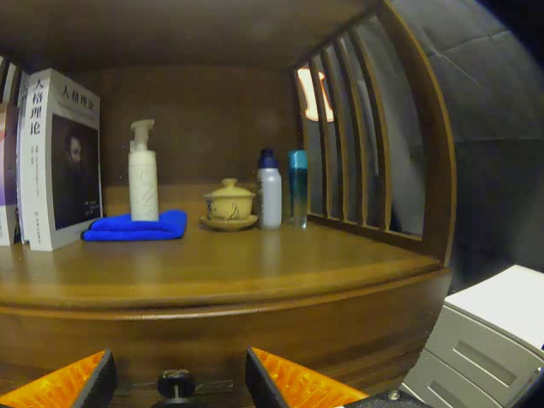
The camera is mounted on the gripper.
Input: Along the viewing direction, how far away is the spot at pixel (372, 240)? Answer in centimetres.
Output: 37 cm
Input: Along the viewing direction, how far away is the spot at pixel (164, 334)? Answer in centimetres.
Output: 15 cm
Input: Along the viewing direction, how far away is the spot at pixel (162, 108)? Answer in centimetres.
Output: 48 cm
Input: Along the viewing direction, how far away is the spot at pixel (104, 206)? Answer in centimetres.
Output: 44 cm
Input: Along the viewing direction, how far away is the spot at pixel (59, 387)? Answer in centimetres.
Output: 7 cm
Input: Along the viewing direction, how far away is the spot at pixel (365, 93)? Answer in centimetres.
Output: 37 cm
